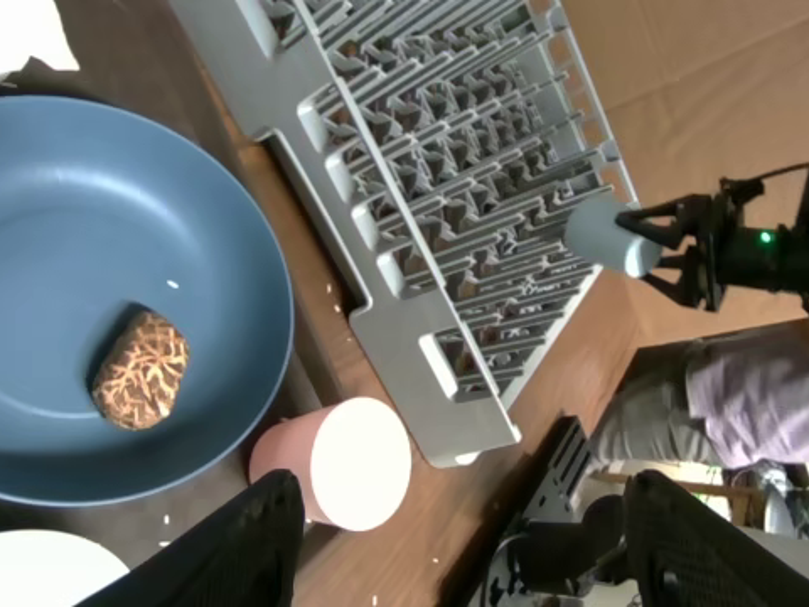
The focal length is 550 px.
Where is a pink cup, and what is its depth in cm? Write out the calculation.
Pixel: (341, 445)
Edge pixels: (284, 421), (404, 497)
Span in pixels = sqrt((404 - 284)^2 + (497 - 421)^2) = 142 px
Physical span ≈ 8.8 cm
Depth = focal length * physical span / span in pixels = 550 * 8.8 / 142 = 34.1 cm
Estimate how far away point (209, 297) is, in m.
0.359
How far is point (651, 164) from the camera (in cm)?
86.7
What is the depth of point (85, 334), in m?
0.298
